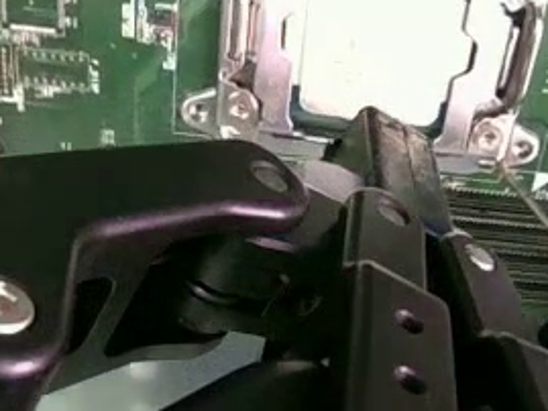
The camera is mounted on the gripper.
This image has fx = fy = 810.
Pixel x=512, y=68 sits 0.217 m from the camera.
The Euclidean distance from pixel x=471, y=196 to pixel x=361, y=241 measures 0.139 m.
The vector from pixel x=512, y=68 to pixel x=66, y=255 has a length of 0.165 m.
Relative to the camera, pixel x=166, y=98 sits at a depth of 0.232 m.
Of pixel x=66, y=255 and pixel x=292, y=342, the one farther from the camera is pixel x=292, y=342.
